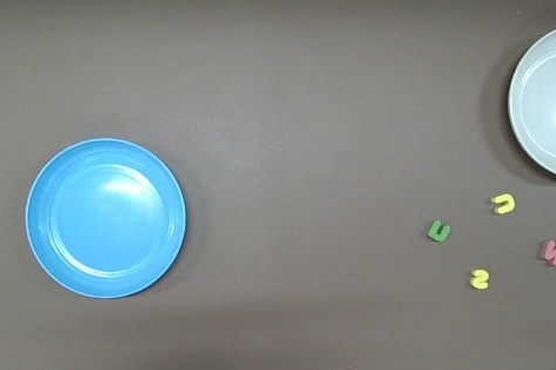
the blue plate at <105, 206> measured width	19.6 cm
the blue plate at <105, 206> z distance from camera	57.8 cm
